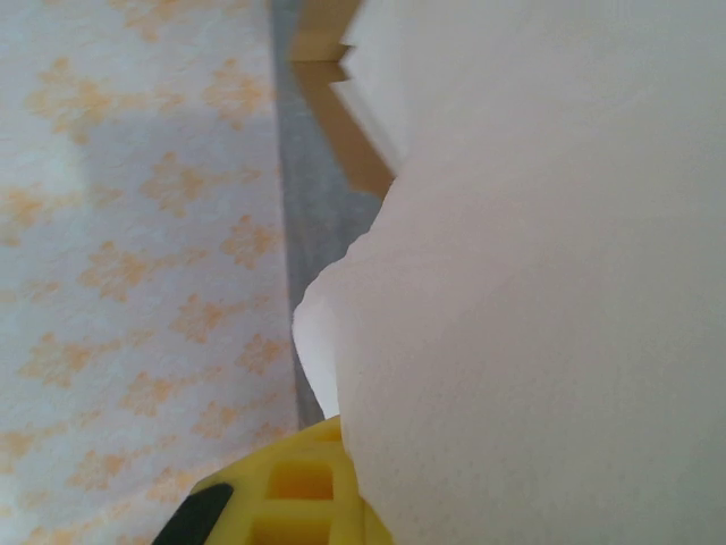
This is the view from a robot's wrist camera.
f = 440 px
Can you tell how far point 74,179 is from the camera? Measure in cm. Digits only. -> 34.4
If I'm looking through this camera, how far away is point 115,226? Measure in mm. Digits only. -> 375
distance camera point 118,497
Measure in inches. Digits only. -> 19.0
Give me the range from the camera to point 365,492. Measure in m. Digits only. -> 0.062
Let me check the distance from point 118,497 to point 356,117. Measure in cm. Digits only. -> 49.0
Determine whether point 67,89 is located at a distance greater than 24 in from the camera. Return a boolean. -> False
